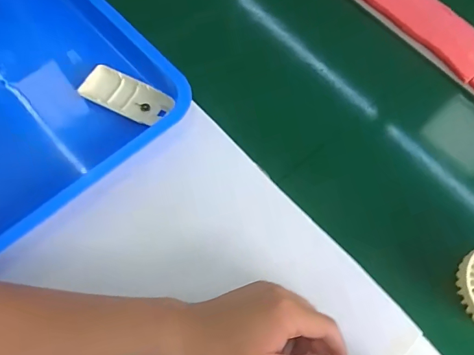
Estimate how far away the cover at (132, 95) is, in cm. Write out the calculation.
Edges: (86, 76), (167, 114)
Real size ≈ 10.1 cm
Apparent size = sqrt((167 - 86)^2 + (114 - 76)^2) = 89 px
Focal length ≈ 390 px
Depth = focal length * real size / apparent size = 390 * 10.1 / 89 = 44.3 cm
